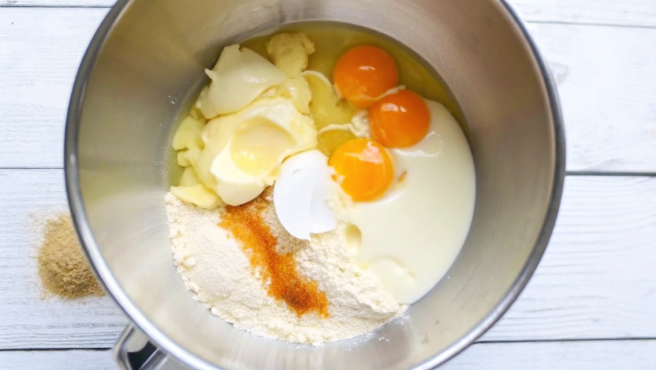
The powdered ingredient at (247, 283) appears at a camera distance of 14.5 in.
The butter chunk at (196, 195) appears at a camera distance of 15.0 in.
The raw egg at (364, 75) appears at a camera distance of 15.2 in.
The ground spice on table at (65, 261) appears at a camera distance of 14.8 in.
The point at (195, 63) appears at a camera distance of 15.2 in.
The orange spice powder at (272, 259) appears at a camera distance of 14.8 in.
